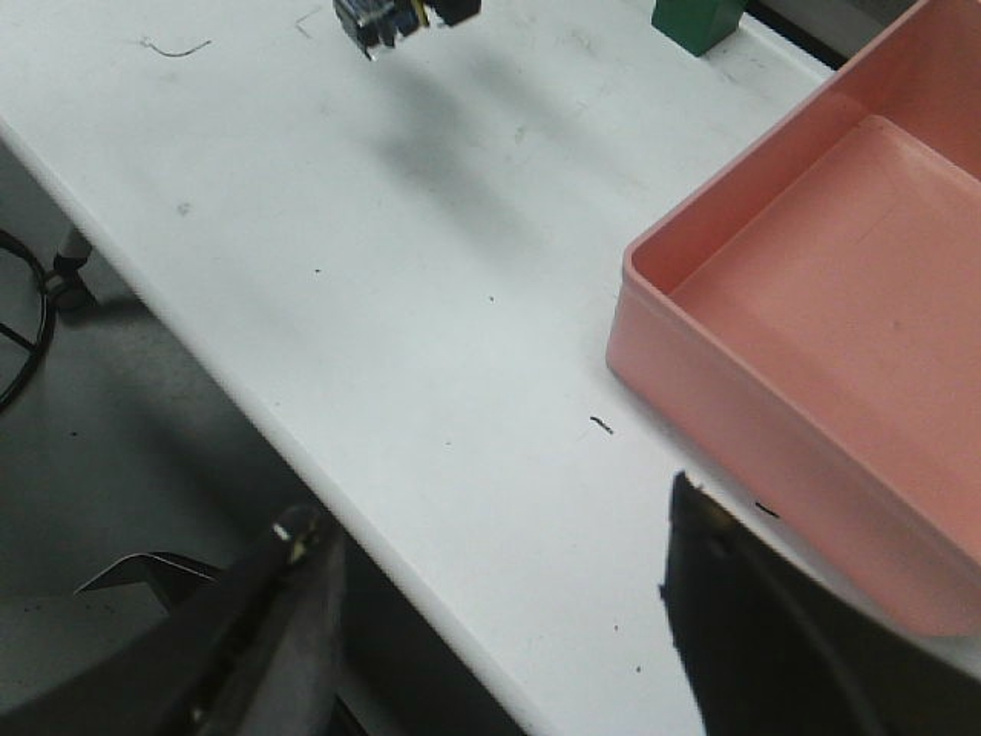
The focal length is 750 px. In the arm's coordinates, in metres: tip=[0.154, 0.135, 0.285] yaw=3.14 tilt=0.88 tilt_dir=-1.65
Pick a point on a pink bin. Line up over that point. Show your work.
Pink bin: pixel (799, 322)
Spot straight below the gripper: (456, 712)
Error right in the image ≈ 0.207 m
Error up in the image ≈ 0.211 m
Image right, in the arm's axes = (cos(yaw), sin(yaw)) = (cos(3.14), sin(3.14)) = (-1.000, 0.002)
Image up, in the arm's axes = (-sin(yaw), cos(yaw)) = (-0.002, -1.000)
Move = error right · image right + error up · image up = 0.207 · (-1.000, 0.002) + 0.211 · (-0.002, -1.000) = (-0.207, -0.211) m
Goal = tip + move = (0.154, 0.135) + (-0.207, -0.211) = (-0.053, -0.076) m
Distance to move = √((-0.207)² + (-0.211)²) = 0.296 m
Already lined up (within 0.02 m)? 0.296 ≥ 0.02, so no
